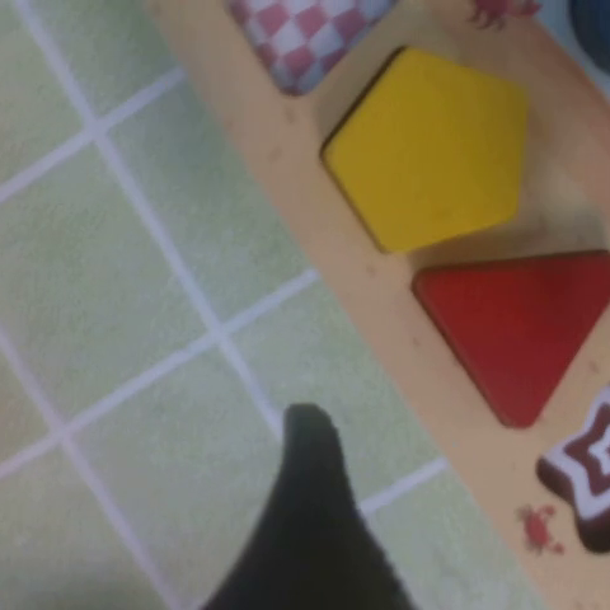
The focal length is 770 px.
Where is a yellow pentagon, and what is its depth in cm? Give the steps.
Position in the image: (431, 141)
Edge pixels: (391, 252), (462, 67)
Apparent size = √((462 − 391)² + (252 − 67)²) = 198 px
Real size ≈ 3.6 cm
Distance from the camera = focal length × real size / apparent size = 770 × 3.6 / 198 = 14.0 cm
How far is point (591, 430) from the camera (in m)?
0.154
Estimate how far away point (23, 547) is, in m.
0.166
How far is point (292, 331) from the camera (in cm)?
15.5
